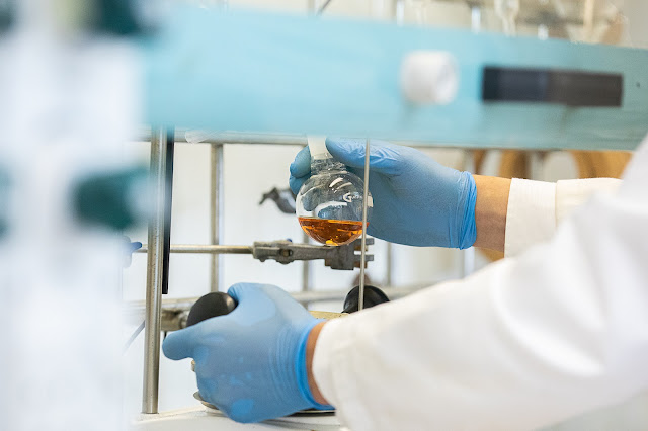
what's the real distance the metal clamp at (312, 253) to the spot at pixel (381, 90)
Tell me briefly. Best guess: 52.3 cm.
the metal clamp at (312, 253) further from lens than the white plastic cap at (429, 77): yes
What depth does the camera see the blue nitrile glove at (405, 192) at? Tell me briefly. Estimated at 126.6 cm.
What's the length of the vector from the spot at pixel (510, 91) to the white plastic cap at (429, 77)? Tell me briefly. Roughly 6.7 cm.
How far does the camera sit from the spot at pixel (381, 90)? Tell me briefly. Somewhere near 73.9 cm.
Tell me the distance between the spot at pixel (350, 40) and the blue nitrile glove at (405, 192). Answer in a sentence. I get 54.4 cm.
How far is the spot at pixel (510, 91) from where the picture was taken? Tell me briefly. 76.0 cm, roughly.
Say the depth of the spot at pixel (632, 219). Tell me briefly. Approximately 80.4 cm.
